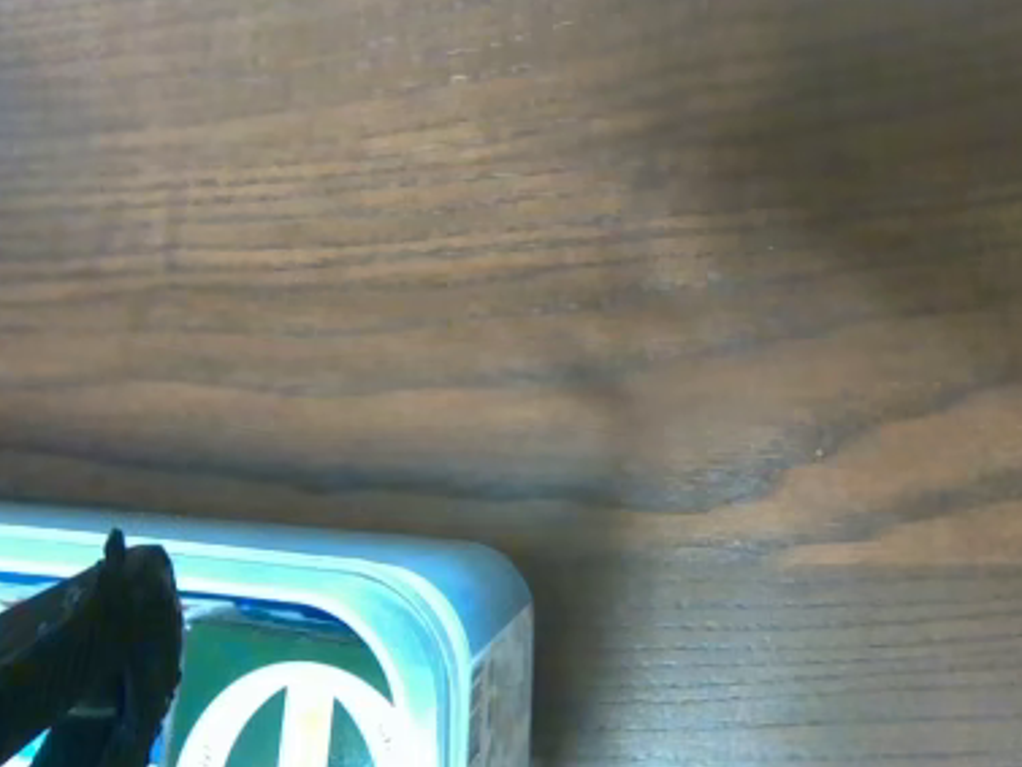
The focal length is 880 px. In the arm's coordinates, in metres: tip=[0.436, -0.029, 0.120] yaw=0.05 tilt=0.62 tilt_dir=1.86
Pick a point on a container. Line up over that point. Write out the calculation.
Container: pixel (315, 684)
Spot straight below the gripper: (700, 528)
Offset right in the image ≈ -0.071 m
Offset up in the image ≈ -0.027 m
Image right, in the arm's axes = (cos(yaw), sin(yaw)) = (cos(0.05), sin(0.05)) = (0.999, 0.050)
Image up, in the arm's axes = (-sin(yaw), cos(yaw)) = (-0.050, 0.999)
Move = offset right · image right + offset up · image up = -0.071 · (0.999, 0.050) + (-0.027) · (-0.050, 0.999) = (-0.070, -0.031) m
Target = tip + move = (0.436, -0.029) + (-0.070, -0.031) = (0.366, -0.060) m
Distance to move = √((-0.070)² + (-0.031)²) = 0.077 m
Lined up before the move (within 0.02 m)? 0.077 ≥ 0.02, so no
